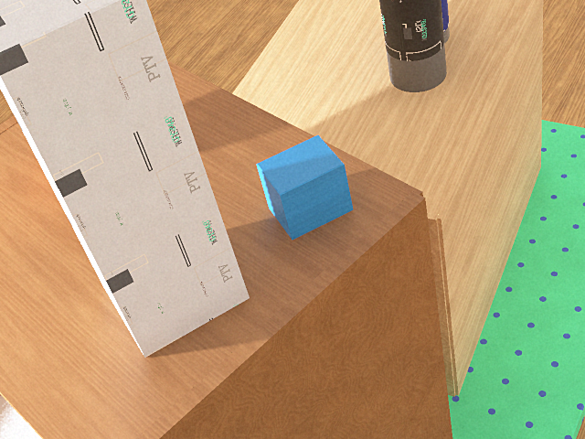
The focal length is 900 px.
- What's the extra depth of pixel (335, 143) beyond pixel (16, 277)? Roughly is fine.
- Something like 31 cm.
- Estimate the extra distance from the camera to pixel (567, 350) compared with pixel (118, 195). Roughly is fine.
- 57 cm more distance.
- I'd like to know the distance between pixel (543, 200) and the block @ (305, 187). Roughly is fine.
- They're about 72 cm apart.
